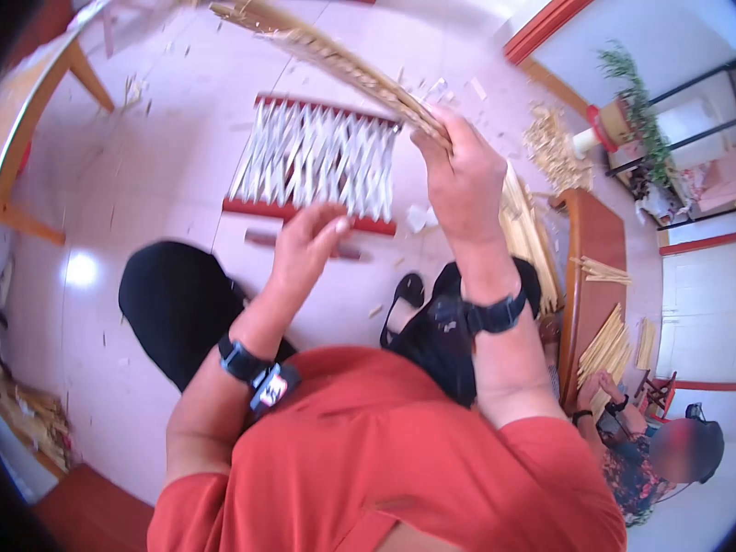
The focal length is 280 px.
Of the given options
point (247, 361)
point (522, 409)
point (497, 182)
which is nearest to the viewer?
point (497, 182)

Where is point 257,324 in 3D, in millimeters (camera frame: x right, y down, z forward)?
(-119, 52, 285)

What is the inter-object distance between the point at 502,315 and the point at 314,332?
0.635m

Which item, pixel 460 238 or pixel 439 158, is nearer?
pixel 439 158

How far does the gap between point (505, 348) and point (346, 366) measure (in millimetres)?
202

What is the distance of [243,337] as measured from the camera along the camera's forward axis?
28.3 cm

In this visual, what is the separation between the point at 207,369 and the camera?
273mm

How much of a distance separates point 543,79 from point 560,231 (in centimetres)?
88.9

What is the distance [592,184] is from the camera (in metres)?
1.184

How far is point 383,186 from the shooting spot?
1.695ft

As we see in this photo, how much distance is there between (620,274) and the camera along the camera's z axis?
2.740ft

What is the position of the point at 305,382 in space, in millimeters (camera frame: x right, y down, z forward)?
(-79, 133, 329)

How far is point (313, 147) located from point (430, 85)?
71.6cm

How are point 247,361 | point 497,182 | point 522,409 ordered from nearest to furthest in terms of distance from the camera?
1. point 497,182
2. point 522,409
3. point 247,361

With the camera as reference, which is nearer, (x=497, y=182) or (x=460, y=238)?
(x=497, y=182)

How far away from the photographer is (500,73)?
3.381 ft

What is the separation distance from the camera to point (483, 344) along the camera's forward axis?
11.43 inches

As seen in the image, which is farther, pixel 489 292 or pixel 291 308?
pixel 291 308

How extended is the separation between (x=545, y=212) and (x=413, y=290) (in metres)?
0.721

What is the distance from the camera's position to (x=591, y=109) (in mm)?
927

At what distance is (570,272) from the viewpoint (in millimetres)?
845

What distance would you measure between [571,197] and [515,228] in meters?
0.325

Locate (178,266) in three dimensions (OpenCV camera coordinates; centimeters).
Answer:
(-149.3, -5.6, 185.9)
